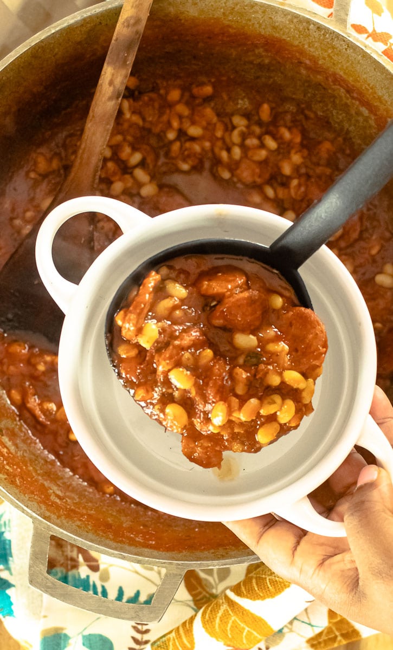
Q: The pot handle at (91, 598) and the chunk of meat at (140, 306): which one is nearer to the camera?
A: chunk of meat
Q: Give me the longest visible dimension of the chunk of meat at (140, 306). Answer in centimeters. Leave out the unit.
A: 3.1
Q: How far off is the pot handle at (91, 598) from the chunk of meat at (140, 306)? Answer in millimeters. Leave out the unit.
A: 190
